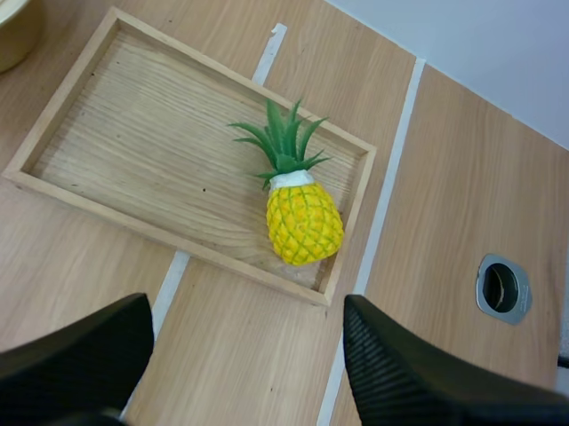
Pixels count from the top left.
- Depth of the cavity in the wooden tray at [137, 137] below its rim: 0.6in
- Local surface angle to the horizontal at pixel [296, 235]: 38 degrees
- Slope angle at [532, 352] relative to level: 0 degrees
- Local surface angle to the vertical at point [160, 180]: 90 degrees
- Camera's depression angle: 69 degrees
